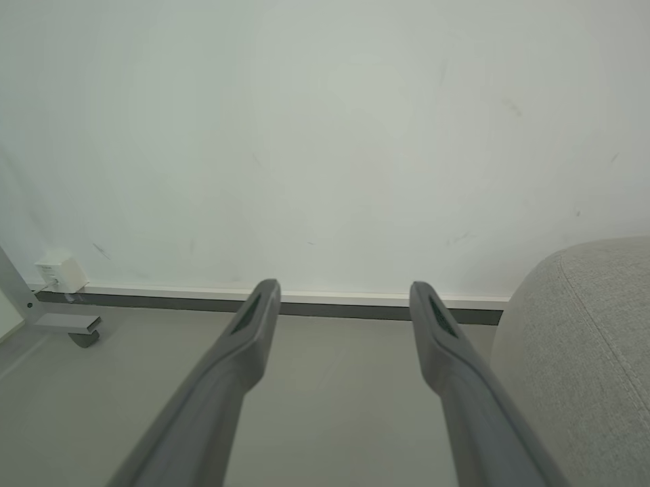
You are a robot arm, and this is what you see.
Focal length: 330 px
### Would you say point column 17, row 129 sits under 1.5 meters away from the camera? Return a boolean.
true

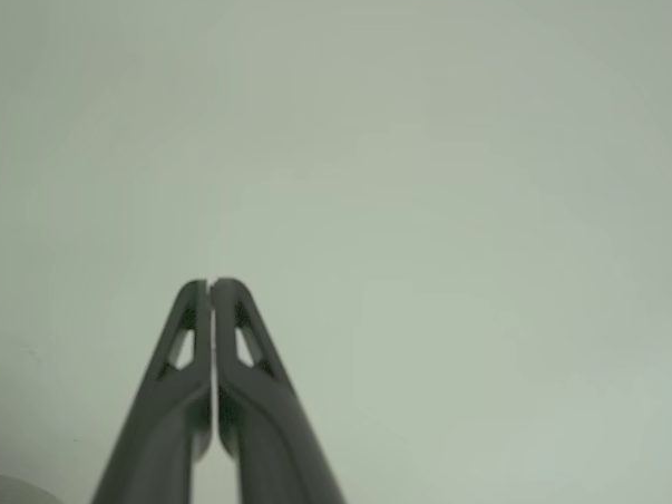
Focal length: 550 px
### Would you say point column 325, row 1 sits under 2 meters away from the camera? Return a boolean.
true

